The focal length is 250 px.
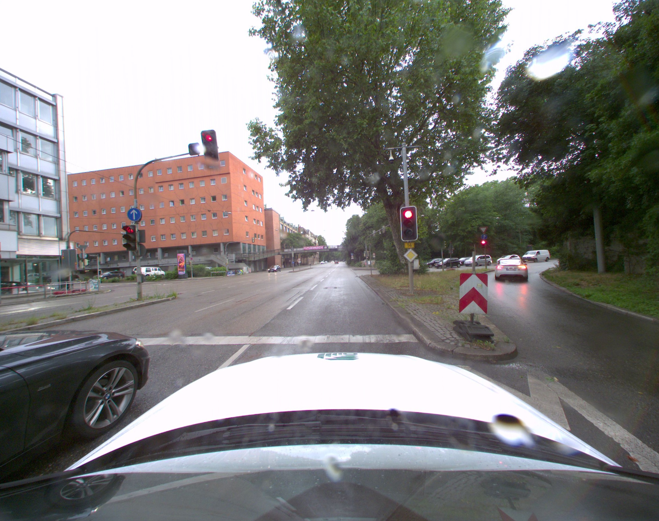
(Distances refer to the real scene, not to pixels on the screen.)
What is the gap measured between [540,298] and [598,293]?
2.42 m

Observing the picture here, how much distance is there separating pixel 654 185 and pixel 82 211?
3660 inches

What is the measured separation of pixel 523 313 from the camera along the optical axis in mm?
6981

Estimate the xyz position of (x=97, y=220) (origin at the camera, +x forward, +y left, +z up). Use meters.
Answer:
(62.38, 59.79, 9.60)

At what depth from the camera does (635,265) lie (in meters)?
13.7

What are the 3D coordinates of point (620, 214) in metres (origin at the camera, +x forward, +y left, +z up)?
(17.95, -20.89, 3.23)

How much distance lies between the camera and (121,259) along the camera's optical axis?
64920 mm

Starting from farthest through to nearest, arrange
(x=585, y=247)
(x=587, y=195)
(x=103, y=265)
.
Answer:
(x=103, y=265)
(x=585, y=247)
(x=587, y=195)

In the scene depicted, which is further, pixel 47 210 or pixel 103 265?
pixel 103 265

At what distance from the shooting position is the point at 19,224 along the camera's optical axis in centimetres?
2073

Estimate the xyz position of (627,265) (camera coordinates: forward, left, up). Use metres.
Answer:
(13.94, -16.60, -0.36)

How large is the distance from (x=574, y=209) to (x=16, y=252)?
1654 inches

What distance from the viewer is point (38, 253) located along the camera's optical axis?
21.3 metres

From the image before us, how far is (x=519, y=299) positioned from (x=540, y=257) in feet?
135

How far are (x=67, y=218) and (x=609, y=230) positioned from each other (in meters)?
44.7

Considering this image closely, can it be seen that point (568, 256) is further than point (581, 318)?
Yes

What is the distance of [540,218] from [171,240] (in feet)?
223

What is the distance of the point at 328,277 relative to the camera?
23.9 metres

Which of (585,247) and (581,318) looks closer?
(581,318)

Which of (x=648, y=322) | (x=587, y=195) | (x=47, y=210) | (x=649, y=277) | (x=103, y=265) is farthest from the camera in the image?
(x=103, y=265)

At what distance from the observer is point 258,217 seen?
69.5 m

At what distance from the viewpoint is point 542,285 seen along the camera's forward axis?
13596mm

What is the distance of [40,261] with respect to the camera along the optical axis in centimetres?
2363
